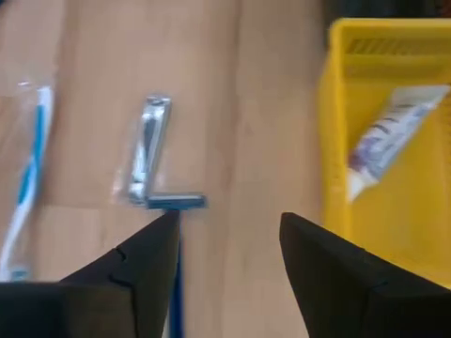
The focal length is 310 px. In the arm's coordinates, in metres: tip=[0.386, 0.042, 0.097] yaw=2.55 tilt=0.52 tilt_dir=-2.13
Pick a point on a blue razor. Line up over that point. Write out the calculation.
Blue razor: at (174, 201)
Where the gripper would land: (224, 222)
Offset right in the picture ≈ -0.035 m
Offset up in the picture ≈ 0.014 m
Picture right, in the arm's axes = (cos(yaw), sin(yaw)) = (cos(2.55), sin(2.55)) = (-0.830, 0.558)
Picture up, in the arm's axes = (-sin(yaw), cos(yaw)) = (-0.558, -0.830)
Move = offset right × picture right + offset up × picture up = -0.035 × (-0.830, 0.558) + 0.014 × (-0.558, -0.830) = (0.021, -0.031) m
Goal = tip + move = (0.386, 0.042) + (0.021, -0.031) = (0.407, 0.011) m
Length of the move = √(0.021² + (-0.031)²) = 0.037 m
Already lined up (within 0.02 m)? 0.037 ≥ 0.02, so no
